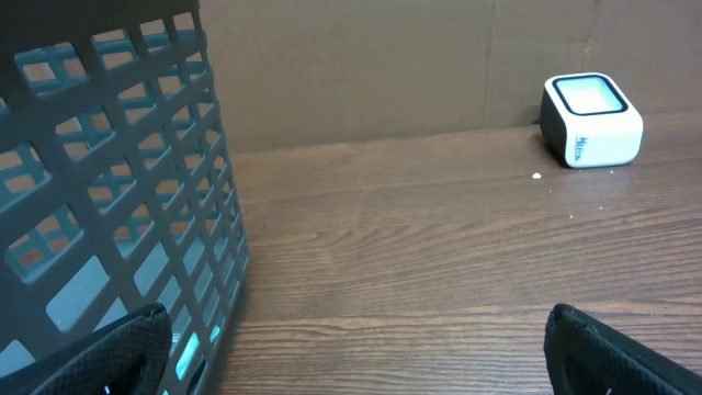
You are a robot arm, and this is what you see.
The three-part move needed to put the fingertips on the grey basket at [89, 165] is 0.094 m left, 0.027 m up and 0.049 m forward.
